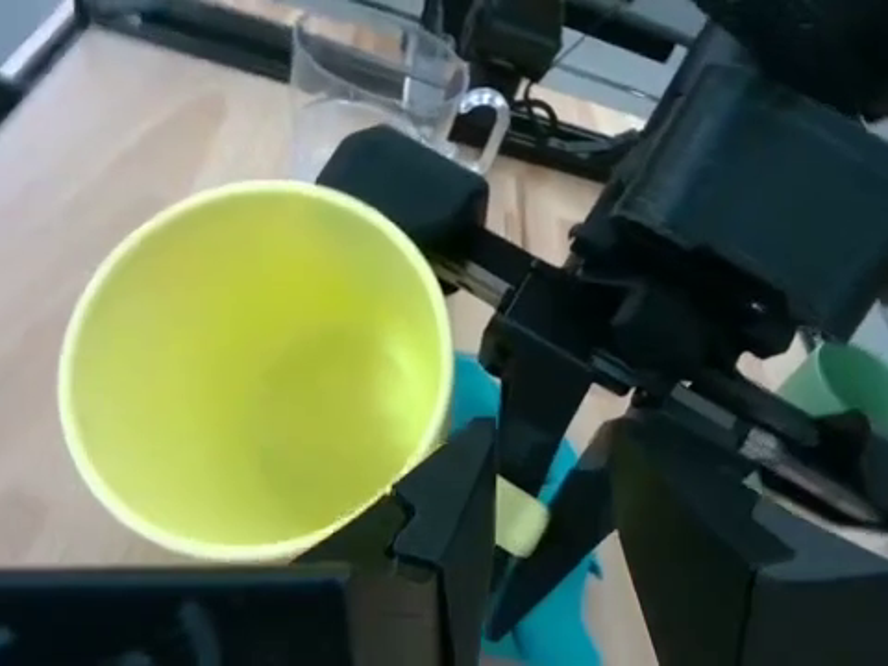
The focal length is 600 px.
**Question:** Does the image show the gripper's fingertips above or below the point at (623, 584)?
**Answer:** Above.

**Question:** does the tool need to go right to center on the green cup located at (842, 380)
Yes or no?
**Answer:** Yes.

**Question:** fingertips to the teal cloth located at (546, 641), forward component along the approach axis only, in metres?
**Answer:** ~0.151 metres.

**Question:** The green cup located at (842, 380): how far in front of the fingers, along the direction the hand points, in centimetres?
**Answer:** ~30.3 centimetres.

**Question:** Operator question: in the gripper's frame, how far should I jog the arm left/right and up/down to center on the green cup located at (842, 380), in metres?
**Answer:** Right: 0.238 metres, down: 0.121 metres.

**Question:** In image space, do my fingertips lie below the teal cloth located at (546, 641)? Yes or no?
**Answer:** No.

